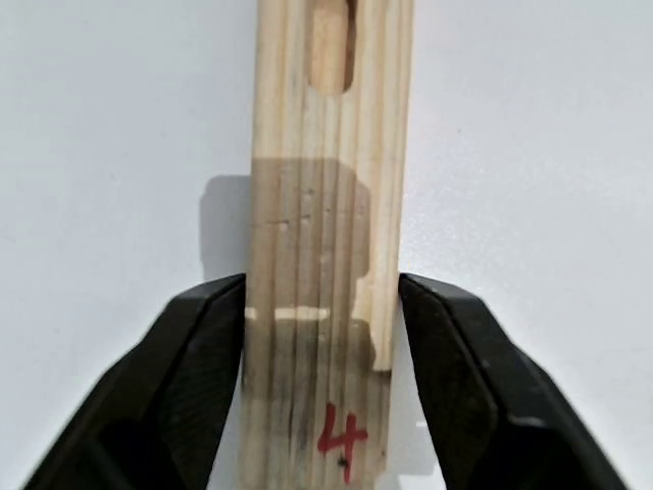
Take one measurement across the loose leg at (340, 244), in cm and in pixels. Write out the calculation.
Physical size: about 4.1 cm
Edges: (251, 241), (398, 247)
Apparent size = sqrt((398 - 251)^2 + (247 - 241)^2) = 147 px
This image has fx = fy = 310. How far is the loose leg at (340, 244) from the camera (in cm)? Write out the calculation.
Distance = focal length * physical size / apparent size = 310 * 4.1 / 147 = 8.6 cm
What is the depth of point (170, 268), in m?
0.11
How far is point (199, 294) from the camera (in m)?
0.08
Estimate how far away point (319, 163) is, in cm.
8.3
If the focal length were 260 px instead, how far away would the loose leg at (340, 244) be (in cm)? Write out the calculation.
Distance = focal length * physical size / apparent size = 260 * 4.1 / 147 = 7.3 cm
